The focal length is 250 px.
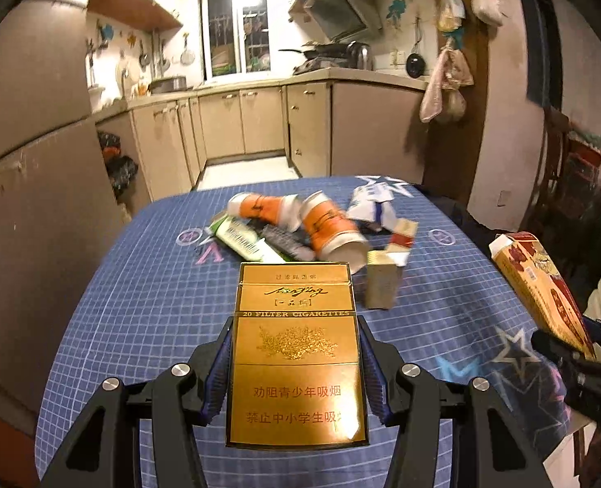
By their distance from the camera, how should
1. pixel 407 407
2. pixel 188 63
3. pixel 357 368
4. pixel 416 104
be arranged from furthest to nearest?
pixel 188 63 → pixel 416 104 → pixel 357 368 → pixel 407 407

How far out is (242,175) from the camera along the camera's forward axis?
6.720 feet

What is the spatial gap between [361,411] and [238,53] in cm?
308.5

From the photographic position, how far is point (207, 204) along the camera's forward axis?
0.44 m

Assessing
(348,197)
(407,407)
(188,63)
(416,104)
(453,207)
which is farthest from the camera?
(188,63)

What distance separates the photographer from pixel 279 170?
2.08 m

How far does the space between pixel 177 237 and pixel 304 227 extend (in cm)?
20.4

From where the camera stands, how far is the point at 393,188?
480 millimetres

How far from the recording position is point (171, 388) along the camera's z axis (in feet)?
0.20

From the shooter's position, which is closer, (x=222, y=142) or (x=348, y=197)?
(x=348, y=197)

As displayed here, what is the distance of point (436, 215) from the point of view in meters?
0.39

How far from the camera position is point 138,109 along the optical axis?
30.71 inches

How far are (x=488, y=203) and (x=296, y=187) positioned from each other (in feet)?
3.43

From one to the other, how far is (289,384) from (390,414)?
0.134 feet

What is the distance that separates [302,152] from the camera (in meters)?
1.54

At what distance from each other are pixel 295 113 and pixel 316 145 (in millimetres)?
589

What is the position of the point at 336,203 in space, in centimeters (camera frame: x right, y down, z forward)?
(6.2, -6.9, 41.9)

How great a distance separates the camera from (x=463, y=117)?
76.4 cm

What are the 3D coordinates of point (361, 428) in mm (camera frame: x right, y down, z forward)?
(23, 68, 73)

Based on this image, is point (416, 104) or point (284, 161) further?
point (284, 161)

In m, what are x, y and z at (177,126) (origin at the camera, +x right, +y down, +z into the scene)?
(-0.798, -0.782, 1.373)

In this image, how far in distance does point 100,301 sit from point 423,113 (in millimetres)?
1141
